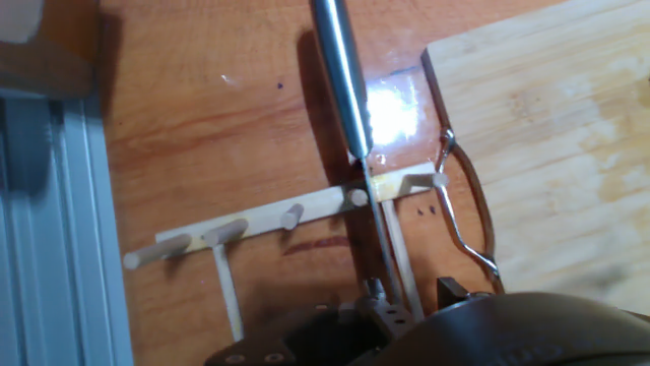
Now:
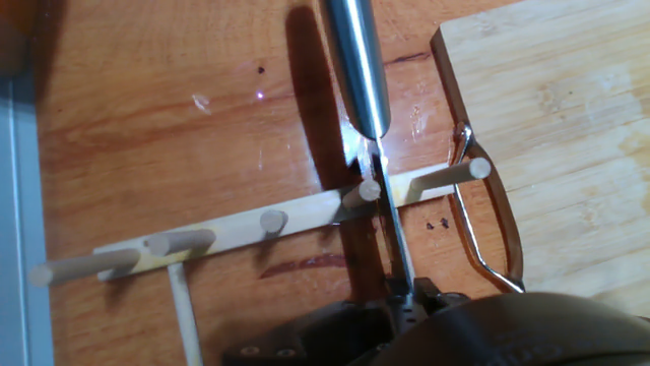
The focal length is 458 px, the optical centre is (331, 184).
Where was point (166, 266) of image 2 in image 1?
[211, 247]
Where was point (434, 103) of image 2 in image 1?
[424, 109]
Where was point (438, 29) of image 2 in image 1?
[425, 49]
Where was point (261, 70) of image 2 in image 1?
[280, 86]
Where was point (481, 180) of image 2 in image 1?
[464, 173]
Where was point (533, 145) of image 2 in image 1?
[505, 145]
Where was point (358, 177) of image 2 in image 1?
[360, 173]
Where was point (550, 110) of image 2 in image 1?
[521, 115]
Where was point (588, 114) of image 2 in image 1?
[553, 118]
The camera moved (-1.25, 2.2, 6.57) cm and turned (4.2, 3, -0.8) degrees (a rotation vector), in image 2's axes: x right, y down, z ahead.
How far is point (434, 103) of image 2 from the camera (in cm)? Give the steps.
In image 1: (424, 109)
Lens distortion: small
Without the rotation = (424, 109) rotated by (-4.2, -3, 0.8) degrees = (399, 145)
Parallax in y = 145 - 103 = 42 px
Pixels from centre = 145 - 184 = -39 px
Depth = (focal length * move down - pixels from centre * move ahead) / parallax = (458 * 2.2 - (-39) * 6.57) / 42 = (1007.6 - (-256.23)) / 42 = 1263.83 / 42 = 30.1 cm
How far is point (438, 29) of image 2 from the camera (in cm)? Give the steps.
In image 1: (425, 49)
Lens distortion: small
Without the rotation = (425, 49) rotated by (-4.2, -3, 0.8) degrees = (400, 87)
Parallax in y = 87 - 29 = 58 px
Pixels from centre = 87 - 184 = -97 px
Depth = (focal length * move down - pixels from centre * move ahead) / parallax = (458 * 2.2 - (-97) * 6.57) / 58 = (1007.6 - (-637.29)) / 58 = 1644.89 / 58 = 28.4 cm
